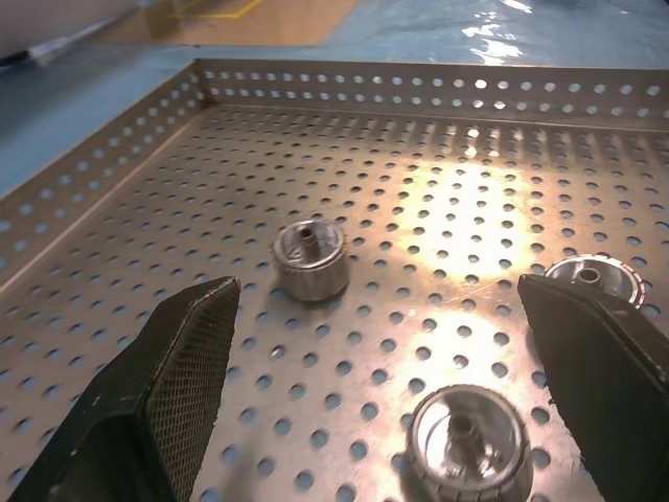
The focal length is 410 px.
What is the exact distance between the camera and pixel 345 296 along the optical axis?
208mm

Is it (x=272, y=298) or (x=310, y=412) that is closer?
(x=310, y=412)

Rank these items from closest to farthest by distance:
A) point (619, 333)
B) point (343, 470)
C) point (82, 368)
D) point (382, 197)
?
point (619, 333) → point (343, 470) → point (82, 368) → point (382, 197)

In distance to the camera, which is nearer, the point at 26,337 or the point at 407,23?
the point at 26,337

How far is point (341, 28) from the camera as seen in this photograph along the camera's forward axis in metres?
0.52

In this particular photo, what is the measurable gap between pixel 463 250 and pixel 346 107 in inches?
7.44

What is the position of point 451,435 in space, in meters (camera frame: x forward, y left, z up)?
(0.140, -0.041, -0.063)

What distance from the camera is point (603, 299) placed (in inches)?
3.02

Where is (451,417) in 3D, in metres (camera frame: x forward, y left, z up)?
(0.144, -0.042, -0.059)

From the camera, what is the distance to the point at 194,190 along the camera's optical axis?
0.29 meters

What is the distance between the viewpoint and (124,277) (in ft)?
0.78

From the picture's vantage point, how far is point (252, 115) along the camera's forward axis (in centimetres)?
36.6

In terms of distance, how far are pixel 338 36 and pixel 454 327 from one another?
1.424 ft

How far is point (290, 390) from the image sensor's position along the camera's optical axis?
17.6 cm

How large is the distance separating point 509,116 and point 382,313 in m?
0.20

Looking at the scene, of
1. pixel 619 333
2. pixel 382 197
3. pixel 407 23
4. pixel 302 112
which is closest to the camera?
pixel 619 333

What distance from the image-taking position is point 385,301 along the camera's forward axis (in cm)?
20.3

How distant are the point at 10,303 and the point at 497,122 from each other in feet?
1.12

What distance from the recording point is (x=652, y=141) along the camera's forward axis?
0.26 m

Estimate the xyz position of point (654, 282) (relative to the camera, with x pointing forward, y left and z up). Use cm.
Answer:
(18.8, -15.0, -1.4)

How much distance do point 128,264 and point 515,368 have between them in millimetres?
217

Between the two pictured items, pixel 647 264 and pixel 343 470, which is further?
pixel 647 264

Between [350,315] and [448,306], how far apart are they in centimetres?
4.7
